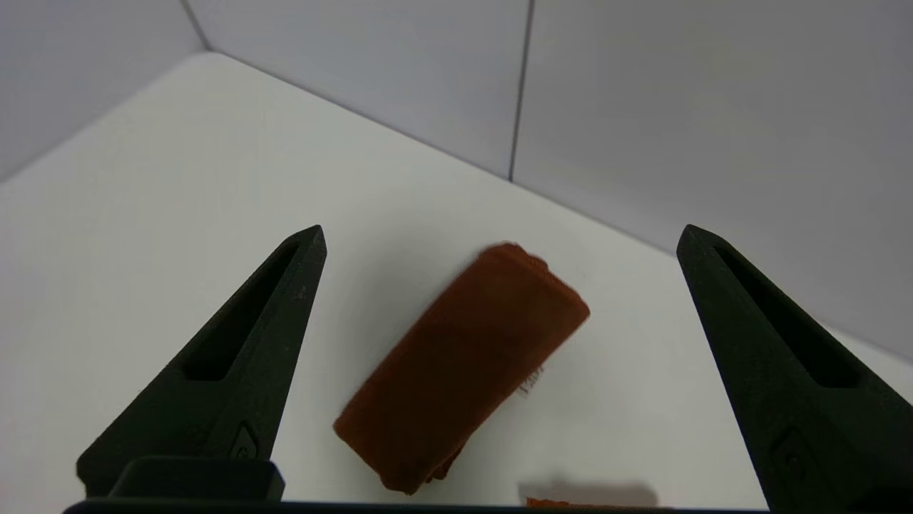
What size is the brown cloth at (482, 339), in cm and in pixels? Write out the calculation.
Real size ~ 19.4 cm
Endpoints: (370, 466), (547, 268)
Size in pixels = sqrt((547 - 370)**2 + (466 - 268)**2) = 266 px
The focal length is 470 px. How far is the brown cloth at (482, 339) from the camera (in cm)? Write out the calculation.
Distance = focal length * real size / size in pixels = 470 * 19.4 / 266 = 34.3 cm
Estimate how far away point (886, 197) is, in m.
0.27
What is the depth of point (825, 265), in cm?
33.0
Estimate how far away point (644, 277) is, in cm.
40.8
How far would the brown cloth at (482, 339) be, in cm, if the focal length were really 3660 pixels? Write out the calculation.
Distance = focal length * real size / size in pixels = 3660 * 19.4 / 266 = 266.9 cm
